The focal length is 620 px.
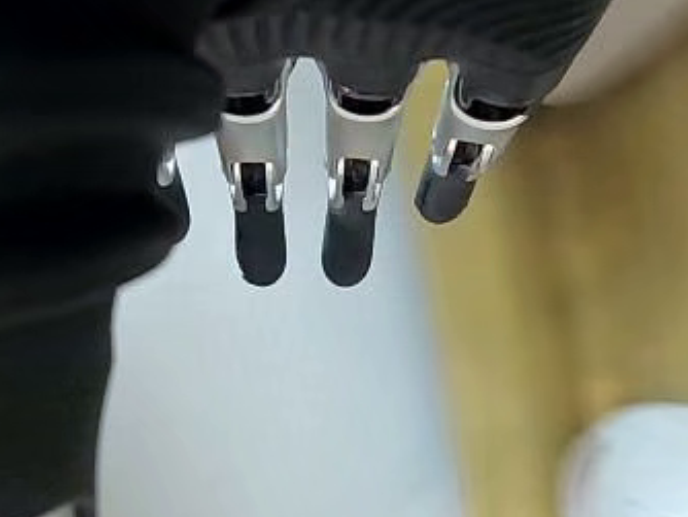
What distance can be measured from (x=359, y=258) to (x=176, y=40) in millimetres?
127

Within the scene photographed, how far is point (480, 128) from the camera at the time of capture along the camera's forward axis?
0.13 metres

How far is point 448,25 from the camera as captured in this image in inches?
2.95

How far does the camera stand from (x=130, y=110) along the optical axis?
0.164 ft

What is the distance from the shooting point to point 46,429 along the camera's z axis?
2.04 inches

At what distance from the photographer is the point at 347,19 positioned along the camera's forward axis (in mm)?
71

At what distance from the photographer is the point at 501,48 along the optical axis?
0.08m

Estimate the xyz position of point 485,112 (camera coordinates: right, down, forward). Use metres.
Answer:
(0.027, -0.029, 0.126)

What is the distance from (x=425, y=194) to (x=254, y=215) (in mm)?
45

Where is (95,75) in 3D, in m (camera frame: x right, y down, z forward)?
(-0.018, -0.014, 0.046)

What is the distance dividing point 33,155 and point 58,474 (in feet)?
0.09

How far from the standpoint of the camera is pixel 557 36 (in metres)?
0.08

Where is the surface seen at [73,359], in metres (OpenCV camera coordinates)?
(-0.024, 0.009, 0.053)

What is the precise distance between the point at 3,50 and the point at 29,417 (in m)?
0.03

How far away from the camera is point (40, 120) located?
0.145 ft

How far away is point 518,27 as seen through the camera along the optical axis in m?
0.08
